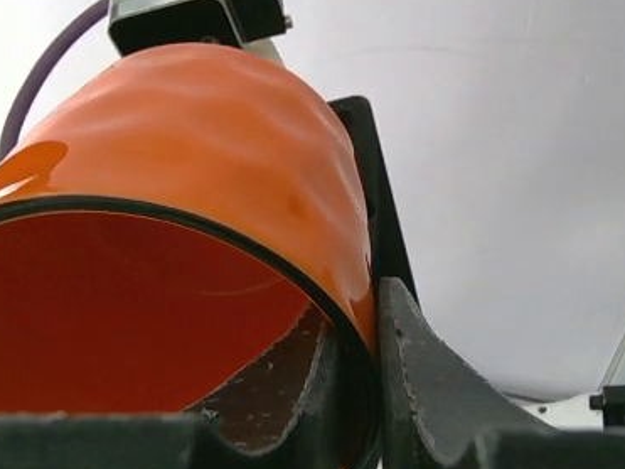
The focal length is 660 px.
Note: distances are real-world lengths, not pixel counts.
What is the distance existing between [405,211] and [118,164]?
2.241 ft

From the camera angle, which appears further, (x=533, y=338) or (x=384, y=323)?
(x=533, y=338)

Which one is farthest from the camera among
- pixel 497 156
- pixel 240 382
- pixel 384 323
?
pixel 497 156

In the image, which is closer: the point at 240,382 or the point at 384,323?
the point at 240,382

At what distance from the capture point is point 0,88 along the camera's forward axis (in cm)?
77.4

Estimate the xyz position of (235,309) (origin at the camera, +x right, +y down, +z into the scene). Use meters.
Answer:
(-0.019, 0.019, 0.173)

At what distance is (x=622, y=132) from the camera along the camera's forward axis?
68.0 cm

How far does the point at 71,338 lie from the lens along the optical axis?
6.13 inches

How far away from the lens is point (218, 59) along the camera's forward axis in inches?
5.73

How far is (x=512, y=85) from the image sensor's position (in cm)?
67.5

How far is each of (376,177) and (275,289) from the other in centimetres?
6.0

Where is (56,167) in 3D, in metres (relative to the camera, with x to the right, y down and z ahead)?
(-0.041, -0.011, 0.109)

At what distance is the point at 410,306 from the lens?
0.123m

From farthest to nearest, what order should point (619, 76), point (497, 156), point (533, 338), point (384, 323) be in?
point (533, 338) → point (497, 156) → point (619, 76) → point (384, 323)

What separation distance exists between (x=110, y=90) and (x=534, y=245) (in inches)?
27.83

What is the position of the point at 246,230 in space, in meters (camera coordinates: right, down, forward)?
(-0.010, -0.001, 0.104)

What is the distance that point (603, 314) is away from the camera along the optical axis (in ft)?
2.639

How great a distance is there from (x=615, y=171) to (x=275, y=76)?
2.155 ft

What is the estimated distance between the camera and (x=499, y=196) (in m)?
0.745

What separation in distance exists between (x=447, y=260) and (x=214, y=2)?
61.8 centimetres

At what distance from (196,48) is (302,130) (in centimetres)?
3.5

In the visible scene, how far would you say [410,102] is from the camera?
0.704 metres

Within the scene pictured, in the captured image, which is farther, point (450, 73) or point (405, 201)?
point (405, 201)
